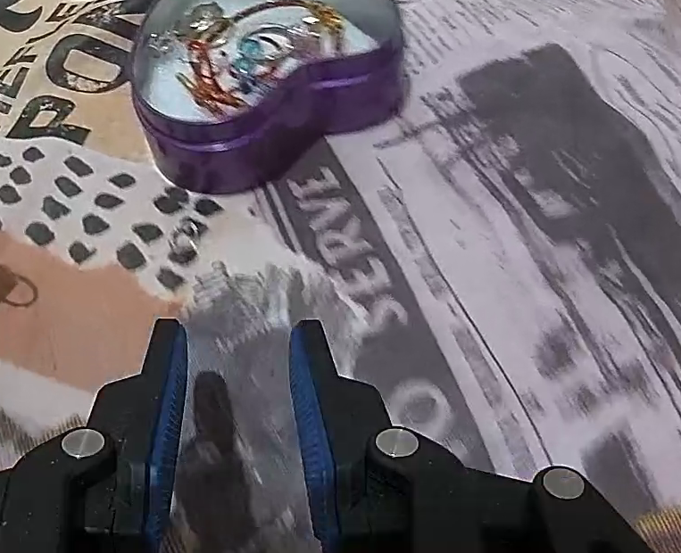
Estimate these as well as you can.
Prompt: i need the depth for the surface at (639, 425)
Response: 12.9 centimeters

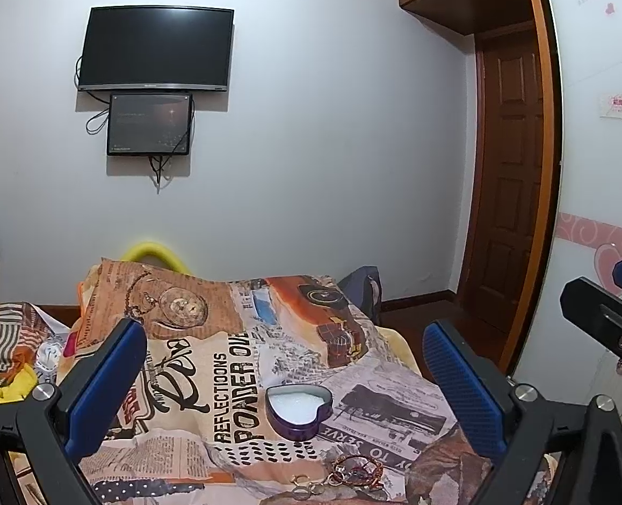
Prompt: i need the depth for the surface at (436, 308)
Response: 225.3 centimeters

